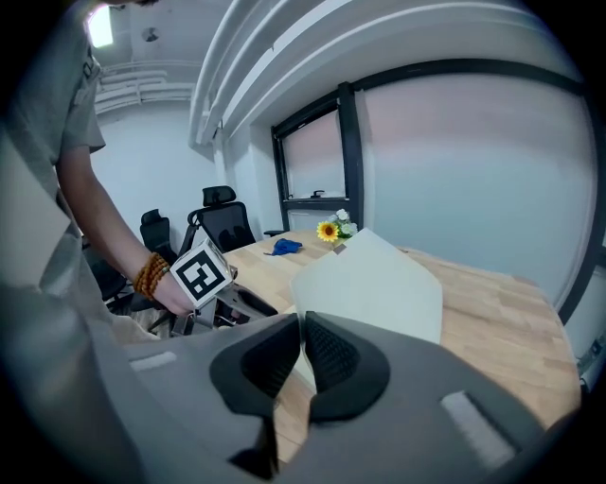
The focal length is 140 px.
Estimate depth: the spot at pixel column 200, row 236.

I'd estimate 5.7 ft.

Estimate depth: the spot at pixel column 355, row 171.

I'd estimate 2.8 ft.

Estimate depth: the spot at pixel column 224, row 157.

I'd estimate 5.4 ft.

